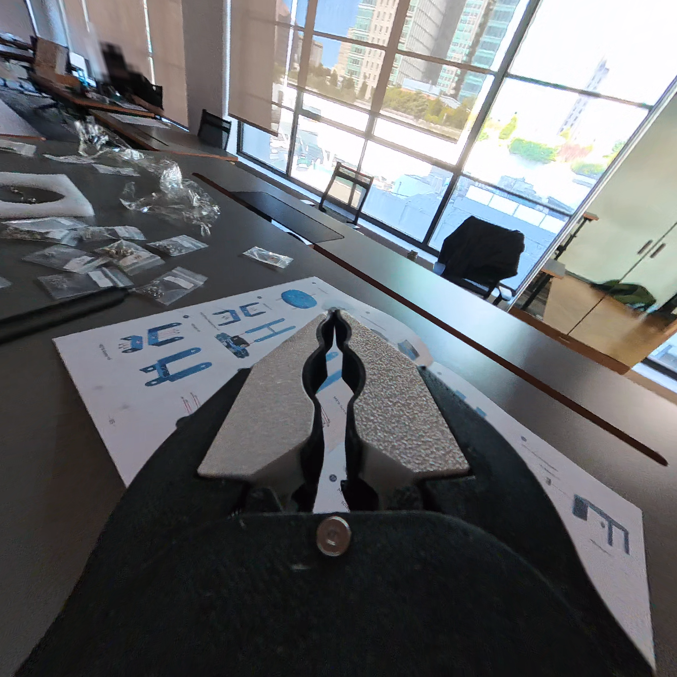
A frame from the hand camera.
For the log: distance between the black chair at column 480, row 252 and the black rod at column 62, row 313?
2.63 meters
What is the distance between the camera and the black chair at column 480, row 252?
2.35 meters
Camera distance of the black rod at column 62, row 313?
0.23 meters
How much farther off is the point at column 1, row 189 than the point at column 136, row 370?
0.15 meters
is the point at column 412, row 117 more distant from the lens than the point at column 554, row 252
Yes or no?
Yes
